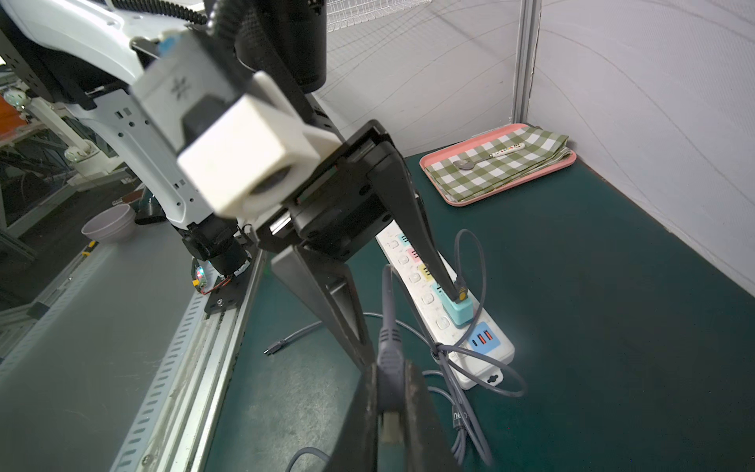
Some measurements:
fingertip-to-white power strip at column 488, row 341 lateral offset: 0.129 meters to the right.
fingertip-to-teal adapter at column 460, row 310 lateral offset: 0.090 meters to the right.
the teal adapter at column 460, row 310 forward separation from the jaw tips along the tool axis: 0.197 meters.
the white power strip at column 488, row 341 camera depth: 0.341 meters.
